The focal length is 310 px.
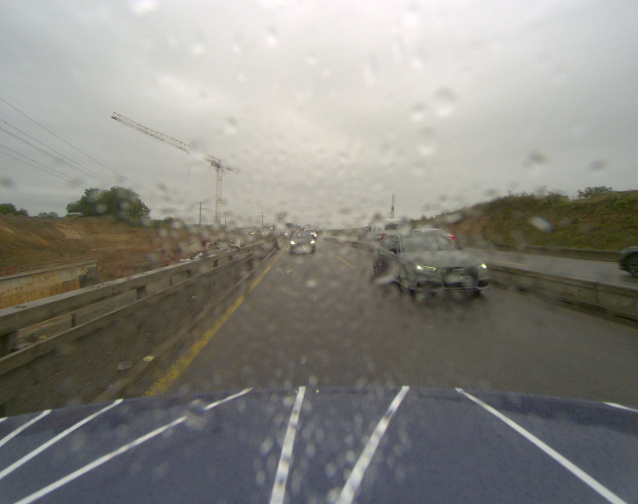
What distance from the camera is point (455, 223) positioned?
41632 millimetres

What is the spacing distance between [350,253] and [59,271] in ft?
163

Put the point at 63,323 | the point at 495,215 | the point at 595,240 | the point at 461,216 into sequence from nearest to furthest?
the point at 63,323, the point at 595,240, the point at 495,215, the point at 461,216

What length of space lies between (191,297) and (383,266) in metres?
5.32

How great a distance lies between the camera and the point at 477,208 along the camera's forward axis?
36.2 m

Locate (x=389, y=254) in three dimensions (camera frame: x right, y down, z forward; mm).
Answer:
(1920, 41, 8578)

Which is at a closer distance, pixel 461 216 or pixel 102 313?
pixel 102 313

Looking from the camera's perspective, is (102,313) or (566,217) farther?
(566,217)

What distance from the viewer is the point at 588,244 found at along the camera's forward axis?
751 inches

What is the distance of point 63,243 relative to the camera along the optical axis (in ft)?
243

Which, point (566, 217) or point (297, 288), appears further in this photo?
point (566, 217)

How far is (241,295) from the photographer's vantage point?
26.5ft

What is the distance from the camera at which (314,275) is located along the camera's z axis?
11.4 metres

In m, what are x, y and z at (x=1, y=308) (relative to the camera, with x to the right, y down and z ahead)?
(-39.43, 6.99, 36.25)

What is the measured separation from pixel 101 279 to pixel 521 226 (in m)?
73.2

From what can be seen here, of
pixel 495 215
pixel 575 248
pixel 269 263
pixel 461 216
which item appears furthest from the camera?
pixel 461 216

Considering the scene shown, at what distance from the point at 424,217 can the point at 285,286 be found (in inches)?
2046

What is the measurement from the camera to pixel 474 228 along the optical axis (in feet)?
111

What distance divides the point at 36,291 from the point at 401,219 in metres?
50.0

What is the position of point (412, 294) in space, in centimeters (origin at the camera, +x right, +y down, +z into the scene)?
(232, 104, 786)

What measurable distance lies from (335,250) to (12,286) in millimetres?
43963

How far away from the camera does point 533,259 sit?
15.3 m

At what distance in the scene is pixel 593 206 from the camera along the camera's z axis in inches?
878
